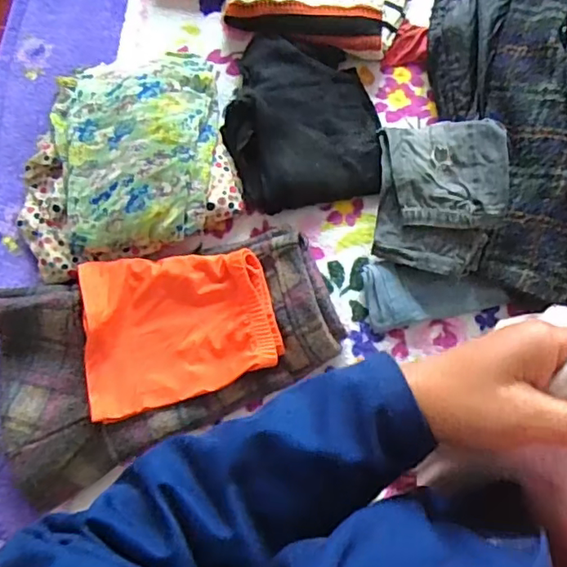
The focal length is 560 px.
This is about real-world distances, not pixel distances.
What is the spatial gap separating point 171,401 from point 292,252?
0.216 meters

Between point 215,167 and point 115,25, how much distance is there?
0.956 feet

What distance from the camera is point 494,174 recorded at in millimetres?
607

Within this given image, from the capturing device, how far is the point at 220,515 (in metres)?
0.280

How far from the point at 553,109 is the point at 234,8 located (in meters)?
0.432

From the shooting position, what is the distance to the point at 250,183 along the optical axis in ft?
2.287

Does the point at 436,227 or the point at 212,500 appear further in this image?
the point at 436,227

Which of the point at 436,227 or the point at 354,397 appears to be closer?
the point at 354,397

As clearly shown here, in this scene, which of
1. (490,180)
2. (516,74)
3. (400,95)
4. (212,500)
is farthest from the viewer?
(400,95)

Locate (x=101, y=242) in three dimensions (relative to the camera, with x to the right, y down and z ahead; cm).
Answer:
(-20.9, -4.8, 65.8)

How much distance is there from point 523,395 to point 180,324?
0.471 metres

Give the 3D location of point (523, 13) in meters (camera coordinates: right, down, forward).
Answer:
(0.302, -0.341, 0.682)

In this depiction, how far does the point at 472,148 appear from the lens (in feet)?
2.057

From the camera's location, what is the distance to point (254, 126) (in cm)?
69.1

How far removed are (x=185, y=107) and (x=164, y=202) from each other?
0.130 m

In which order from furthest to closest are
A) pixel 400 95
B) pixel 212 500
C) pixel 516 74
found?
pixel 400 95
pixel 516 74
pixel 212 500

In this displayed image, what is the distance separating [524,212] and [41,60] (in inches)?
26.38

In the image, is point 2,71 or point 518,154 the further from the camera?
point 2,71

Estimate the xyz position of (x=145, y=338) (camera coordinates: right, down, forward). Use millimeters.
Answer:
(-159, 63, 666)

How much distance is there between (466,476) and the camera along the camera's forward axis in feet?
1.096

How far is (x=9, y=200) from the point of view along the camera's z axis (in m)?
0.744

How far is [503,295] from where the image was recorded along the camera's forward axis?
67.1cm

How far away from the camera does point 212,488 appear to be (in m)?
0.285
